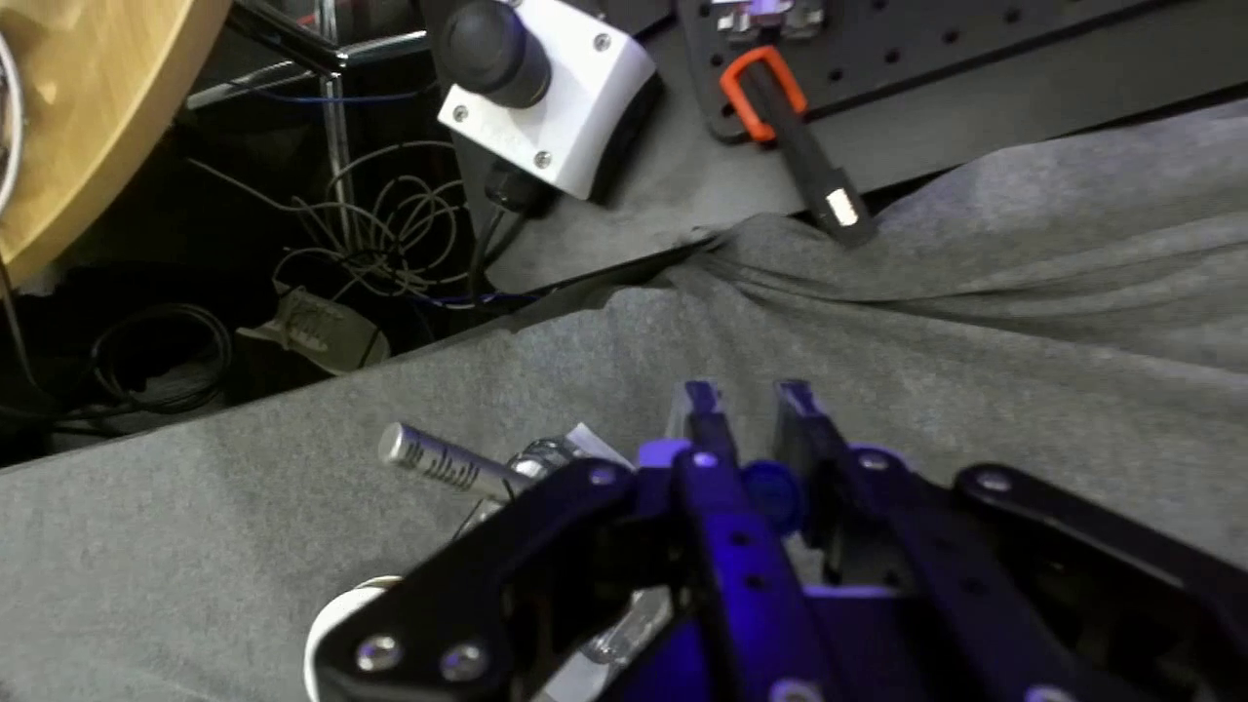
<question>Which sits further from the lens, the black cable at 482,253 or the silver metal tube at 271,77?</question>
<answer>The silver metal tube</answer>
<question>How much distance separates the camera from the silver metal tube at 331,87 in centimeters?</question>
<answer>Roughly 125.9 cm</answer>
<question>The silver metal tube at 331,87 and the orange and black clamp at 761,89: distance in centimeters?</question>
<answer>Roughly 114.7 cm</answer>
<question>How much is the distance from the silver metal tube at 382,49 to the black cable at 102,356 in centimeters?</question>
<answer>Roughly 76.1 cm</answer>
